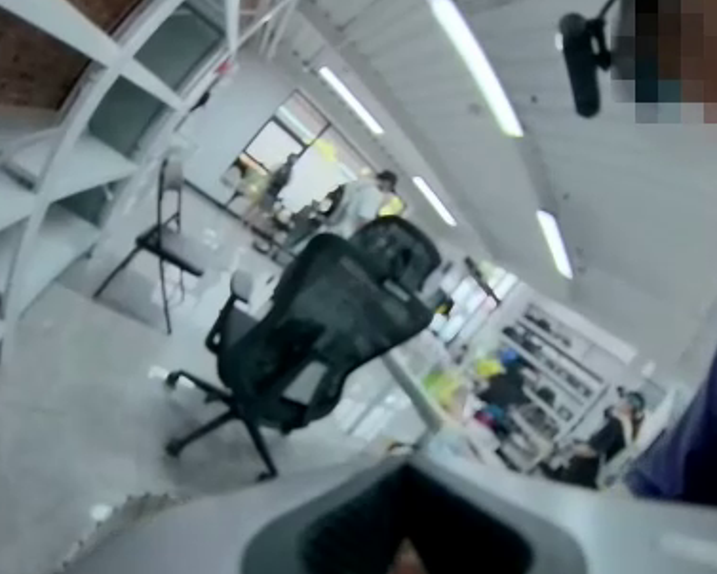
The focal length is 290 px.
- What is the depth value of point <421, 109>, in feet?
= 10.3
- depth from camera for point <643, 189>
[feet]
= 4.9
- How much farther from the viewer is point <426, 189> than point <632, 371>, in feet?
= 5.9
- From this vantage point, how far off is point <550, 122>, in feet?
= 6.0
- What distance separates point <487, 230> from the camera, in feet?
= 14.9
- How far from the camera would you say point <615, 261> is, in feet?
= 7.9
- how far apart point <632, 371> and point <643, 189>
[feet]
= 8.9
